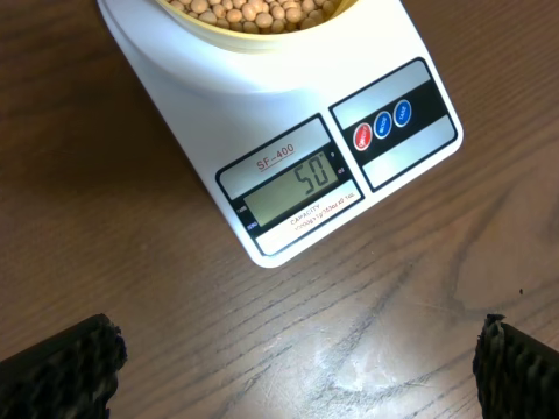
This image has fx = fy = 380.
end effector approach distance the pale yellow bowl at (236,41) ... 10 cm.
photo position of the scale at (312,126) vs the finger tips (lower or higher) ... Higher.
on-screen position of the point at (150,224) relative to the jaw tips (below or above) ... Above.
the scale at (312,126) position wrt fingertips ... Right: 1 cm, up: 2 cm, forward: 14 cm.
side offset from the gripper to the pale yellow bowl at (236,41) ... Left: 3 cm.
